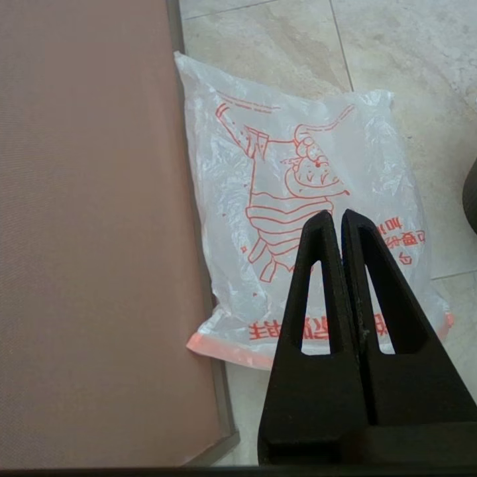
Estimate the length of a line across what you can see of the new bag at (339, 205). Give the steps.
True span ≈ 33.3 cm
Edge pixels: (198, 212), (421, 202)
Span in pixels = √((421 - 198)² + (212 - 202)²) = 223 px
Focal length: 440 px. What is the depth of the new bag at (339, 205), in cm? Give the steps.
Distance = focal length × true span / span in pixels = 440 × 33.3 / 223 = 65.7 cm
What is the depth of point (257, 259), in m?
0.548
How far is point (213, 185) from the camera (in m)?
0.574
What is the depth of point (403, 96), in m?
0.809
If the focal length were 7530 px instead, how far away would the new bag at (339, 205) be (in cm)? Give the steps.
Distance = focal length × true span / span in pixels = 7530 × 33.3 / 223 = 1124.4 cm
